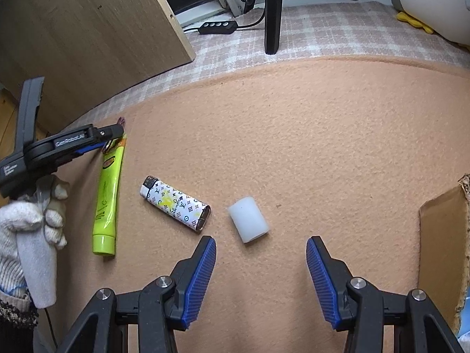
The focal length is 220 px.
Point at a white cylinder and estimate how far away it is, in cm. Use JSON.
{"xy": [247, 219], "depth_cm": 14.9}
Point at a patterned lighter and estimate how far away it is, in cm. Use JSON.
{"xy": [176, 203], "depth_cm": 17.3}
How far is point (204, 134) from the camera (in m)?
0.199
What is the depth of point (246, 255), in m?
0.154
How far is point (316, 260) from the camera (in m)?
0.097
